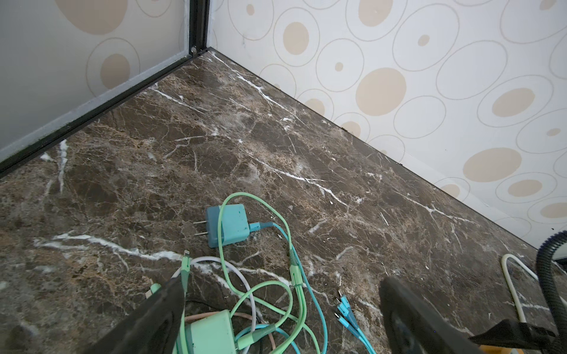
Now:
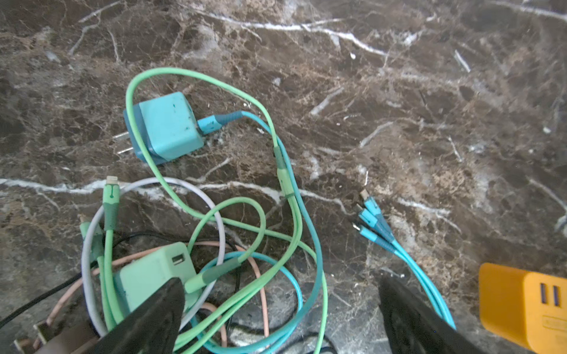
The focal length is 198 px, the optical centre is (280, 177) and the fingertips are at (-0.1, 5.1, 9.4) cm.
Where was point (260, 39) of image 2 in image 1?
[282, 180]
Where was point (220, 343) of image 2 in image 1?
out of view
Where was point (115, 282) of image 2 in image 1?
[186, 334]
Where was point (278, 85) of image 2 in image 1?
[291, 209]
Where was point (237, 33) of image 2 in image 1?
[270, 173]
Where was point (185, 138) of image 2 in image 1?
[243, 234]
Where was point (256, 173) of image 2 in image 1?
[275, 265]
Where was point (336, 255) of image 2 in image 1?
[323, 336]
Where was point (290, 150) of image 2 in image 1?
[296, 253]
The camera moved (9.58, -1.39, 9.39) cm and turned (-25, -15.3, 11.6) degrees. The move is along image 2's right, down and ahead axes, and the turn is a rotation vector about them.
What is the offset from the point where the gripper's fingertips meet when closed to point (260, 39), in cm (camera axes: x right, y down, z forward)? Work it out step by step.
Match in image 1: (282, 180)
Lens distortion: small
Corrected for the turn = (282, 180) rotated by (25, 15.3, -11.6) degrees = (331, 80)
Disparity in x = 331 − 260 = 71 px
Pixels from centre = 331 − 280 = 51 px
Depth = (focal length × move right − pixels from centre × move ahead) / disparity = (198 × 9.58 − 51 × 9.39) / 71 = (1896.84 − 478.89) / 71 = 1417.95 / 71 = 20.0 cm
Right of the camera ≈ -2.1 cm
Down from the camera ≈ -13.0 cm
From the fingertips = (right, down, depth) − fingertips = (-2.1, -13.0, 20.0) − (-0.1, 5.1, 9.4) = (-2.0, -18.1, 10.6) cm
Between the fingers? no
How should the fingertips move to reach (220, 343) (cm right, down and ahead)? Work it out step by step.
Match in image 1: out of view, so can't triangulate
Depth ≈ 14.5 cm
Right of the camera ≈ -4.4 cm
Down from the camera ≈ 11.4 cm
From the fingertips = (right, down, depth) − fingertips = (-4.4, 11.4, 14.5) − (-0.1, 5.1, 9.4) = (-4.3, 6.3, 5.1) cm
Between the fingers? no
